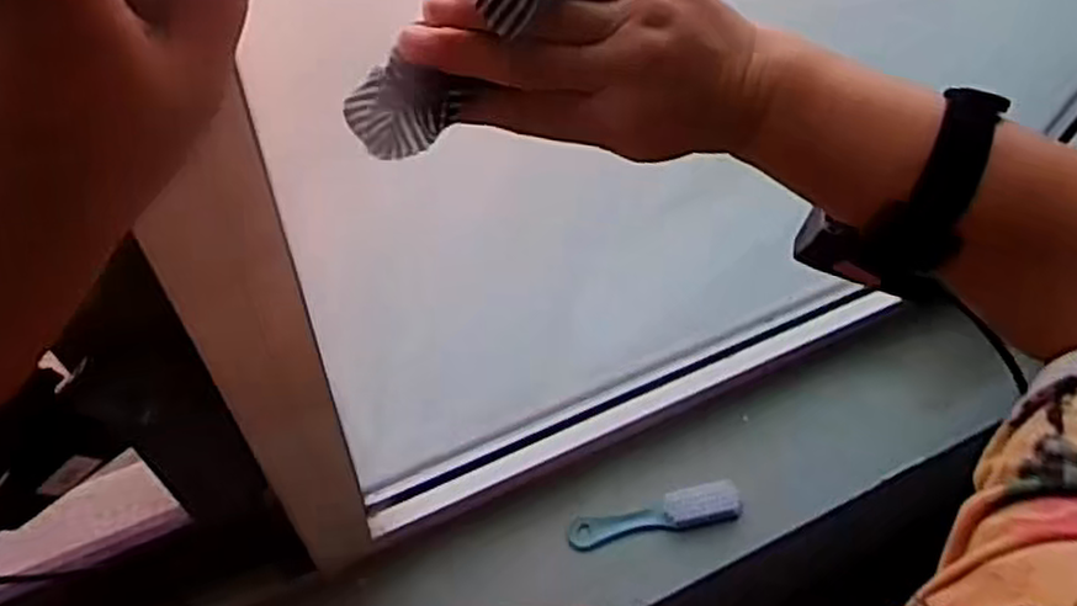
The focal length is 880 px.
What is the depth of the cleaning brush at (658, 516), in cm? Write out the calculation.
Edge pixels: (566, 537), (739, 496)
Actual size across the view ≈ 16.2 cm
Size in the image = √((739 - 566)² + (537 - 496)²) = 178 px
Distance = focal length × actual size / size in the image = 880 × 16.2 / 178 = 80.1 cm
